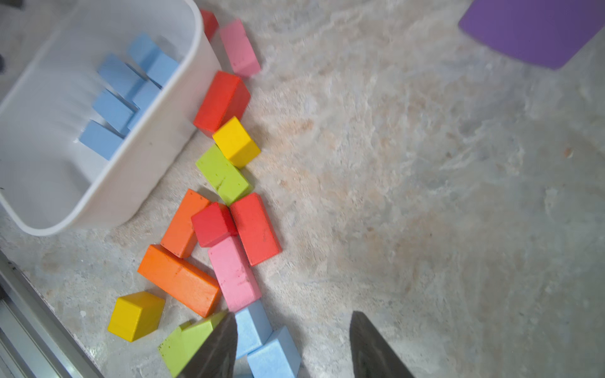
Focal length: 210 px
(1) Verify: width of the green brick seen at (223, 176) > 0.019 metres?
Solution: yes
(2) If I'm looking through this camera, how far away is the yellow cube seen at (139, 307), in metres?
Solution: Looks like 0.196 metres.
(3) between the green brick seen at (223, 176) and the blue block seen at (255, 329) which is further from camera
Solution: The green brick is further away.
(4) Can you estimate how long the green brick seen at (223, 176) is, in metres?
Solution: Approximately 0.063 metres.
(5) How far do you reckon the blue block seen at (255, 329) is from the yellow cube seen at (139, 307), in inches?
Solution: Roughly 4.5 inches in a straight line.
